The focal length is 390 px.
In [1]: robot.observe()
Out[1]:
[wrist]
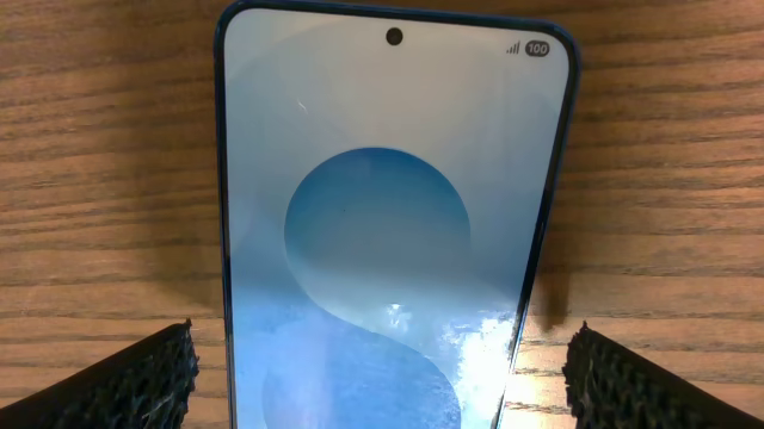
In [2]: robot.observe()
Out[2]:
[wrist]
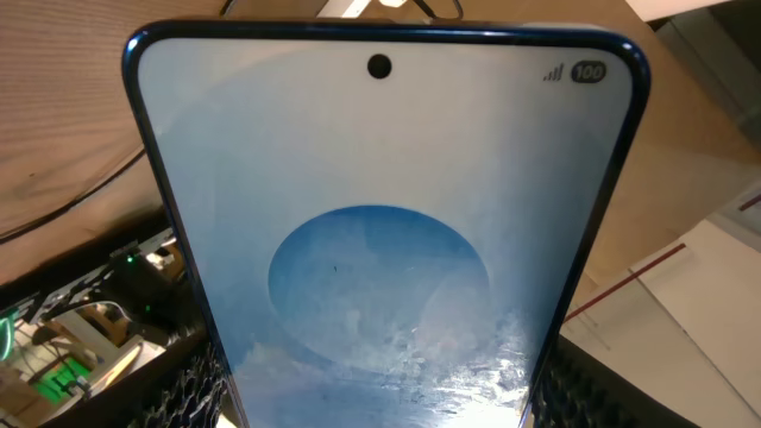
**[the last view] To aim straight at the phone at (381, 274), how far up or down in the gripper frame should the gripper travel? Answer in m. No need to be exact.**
In gripper coordinates, the vertical delta from the gripper's pointing axis to the phone at (381, 274) is 0.03 meters up.

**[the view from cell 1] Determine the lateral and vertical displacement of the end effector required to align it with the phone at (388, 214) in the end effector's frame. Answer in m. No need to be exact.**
To point right at the phone at (388, 214), I need to shift 0.00 meters to the right and 0.03 meters up.

